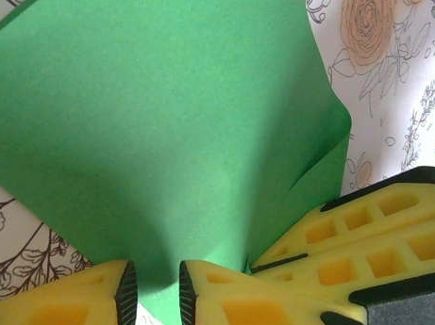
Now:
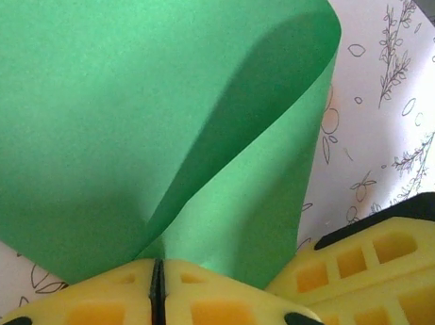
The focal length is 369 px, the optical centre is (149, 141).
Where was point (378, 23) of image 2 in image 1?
[406, 122]
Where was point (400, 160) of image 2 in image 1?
hidden
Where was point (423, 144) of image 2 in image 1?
hidden
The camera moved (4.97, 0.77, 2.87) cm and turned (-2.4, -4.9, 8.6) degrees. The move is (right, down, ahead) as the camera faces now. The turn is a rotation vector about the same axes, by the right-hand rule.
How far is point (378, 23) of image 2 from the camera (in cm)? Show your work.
Same point in image 1: (406, 122)
Lens distortion: small
Corrected for the turn = (406, 122) rotated by (2.4, 4.9, -8.6) degrees = (450, 61)
Disparity in x = 450 - 378 = 72 px
Pixels from centre = 450 - 149 = 301 px
Depth = (focal length · move right - pixels from centre · move ahead) / disparity = (369 · 4.97 - 301 · 2.87) / 72 = (1833.93 - 863.87) / 72 = 970.06 / 72 = 13.5 cm
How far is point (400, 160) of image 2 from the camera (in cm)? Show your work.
Same point in image 1: hidden, so can't triangulate
Estimated depth ≈ 15.2 cm
